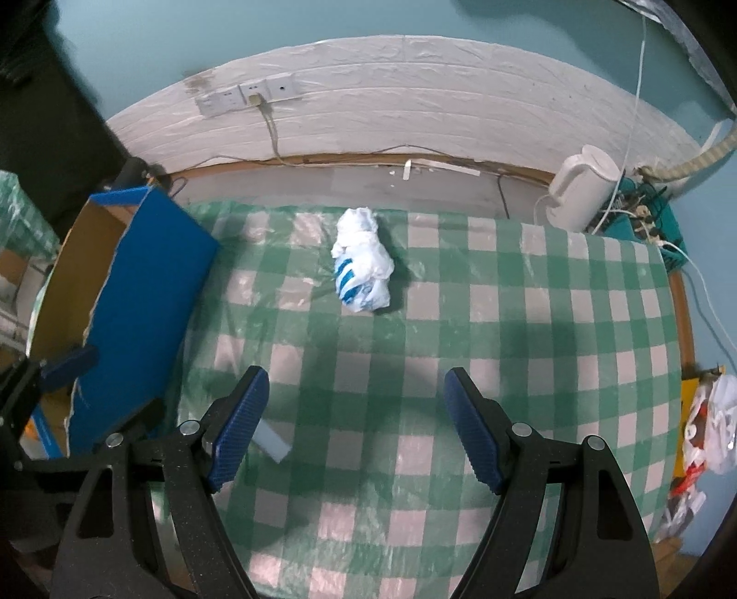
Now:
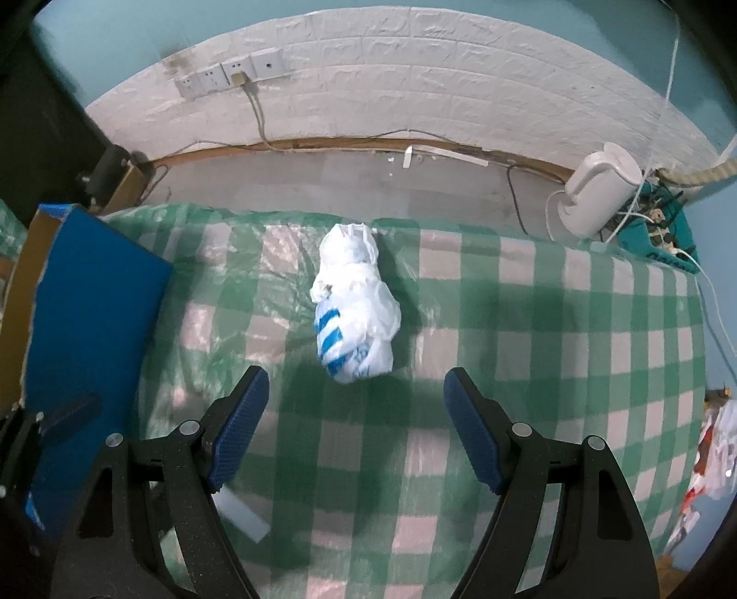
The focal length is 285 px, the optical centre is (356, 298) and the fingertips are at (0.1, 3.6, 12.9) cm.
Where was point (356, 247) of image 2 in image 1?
[362, 221]
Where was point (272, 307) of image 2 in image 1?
[301, 270]
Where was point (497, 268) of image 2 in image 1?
[466, 239]
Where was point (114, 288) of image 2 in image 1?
[176, 253]
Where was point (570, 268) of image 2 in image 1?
[527, 239]
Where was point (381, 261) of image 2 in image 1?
[380, 233]
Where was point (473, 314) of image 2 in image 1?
[449, 271]
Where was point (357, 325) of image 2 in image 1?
[363, 267]
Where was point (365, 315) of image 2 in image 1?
[369, 260]
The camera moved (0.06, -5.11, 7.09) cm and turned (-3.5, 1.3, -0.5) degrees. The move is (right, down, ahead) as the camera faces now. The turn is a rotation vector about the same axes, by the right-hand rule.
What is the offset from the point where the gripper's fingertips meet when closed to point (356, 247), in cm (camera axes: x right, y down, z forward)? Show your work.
Same point in image 1: (362, 221)
Lens distortion: small
Corrected for the turn = (362, 221) rotated by (3.5, -1.3, 0.5) degrees = (356, 202)
Shift in y = 202 − 247 = -45 px
Pixels from centre = 202 − 298 = -96 px
Depth = (focal length × move down − pixels from centre × move ahead) ÷ shift = (285 × (-5.11) − (-96) × 7.09) ÷ (-45) = (-1456.35 − (-680.64)) ÷ (-45) = -775.71 ÷ (-45) = 17.2 cm
Right of the camera = (x − centre x) × depth ÷ focal length = (356 − 356) × 17.2 ÷ 285 = 0.0 cm
Down from the camera = (y − centre y) × depth ÷ focal length = (247 − 298) × 17.2 ÷ 285 = -3.1 cm
Offset = (right, down, depth) − fingertips = (0.0, -3.1, 17.2) − (0.1, 3.6, 12.9) = (-0.1, -6.7, 4.3) cm
Between the fingers? no
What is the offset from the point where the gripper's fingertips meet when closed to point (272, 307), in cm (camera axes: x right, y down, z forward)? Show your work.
Same point in image 1: (301, 270)
Lens distortion: small
Corrected for the turn = (301, 270) rotated by (3.5, -1.3, 0.5) degrees = (294, 252)
Shift in y = 252 − 307 = -55 px
Pixels from centre = 252 − 298 = -46 px
Depth = (focal length × move down − pixels from centre × move ahead) ÷ shift = (285 × (-5.11) − (-46) × 7.09) ÷ (-55) = (-1456.35 − (-326.14)) ÷ (-55) = -1130.21 ÷ (-55) = 20.5 cm
Right of the camera ≈ -6.2 cm
Down from the camera ≈ 0.7 cm
Offset = (right, down, depth) − fingertips = (-6.2, 0.7, 20.5) − (0.1, 3.6, 12.9) = (-6.3, -2.9, 7.6) cm
Between the fingers? no
